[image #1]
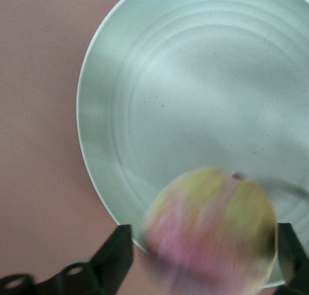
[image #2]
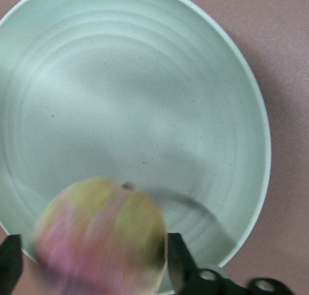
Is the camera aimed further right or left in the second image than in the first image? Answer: right
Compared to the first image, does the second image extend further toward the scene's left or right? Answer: right
